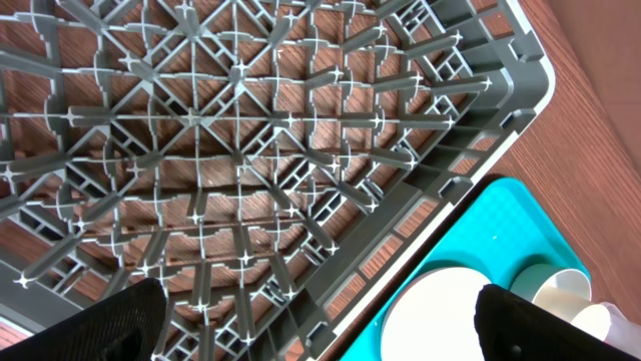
Distance from camera to the point at 61,204: does it exceed 210 mm? True or false? Answer: true
Distance of the point at 608,186 from the lens (millimetres)? Answer: 513
Check whether the distance from the camera to the point at 107,28 is below 200 mm. True or false? Answer: false
Can you tell how far the point at 26,59 is from the camera (millimetres)? Answer: 248
Is the point at 408,188 nearer to the camera than the point at 492,269, or the other way round? Answer: point at 408,188
